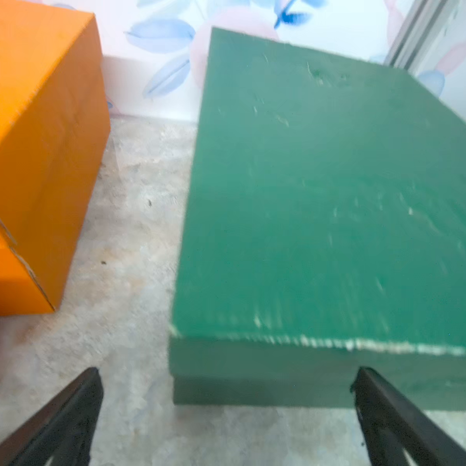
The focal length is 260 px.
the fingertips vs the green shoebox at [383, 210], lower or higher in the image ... lower
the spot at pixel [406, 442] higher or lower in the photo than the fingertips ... lower
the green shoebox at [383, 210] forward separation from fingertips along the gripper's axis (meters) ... 0.070
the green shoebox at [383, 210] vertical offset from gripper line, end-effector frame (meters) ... 0.035 up
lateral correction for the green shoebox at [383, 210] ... right
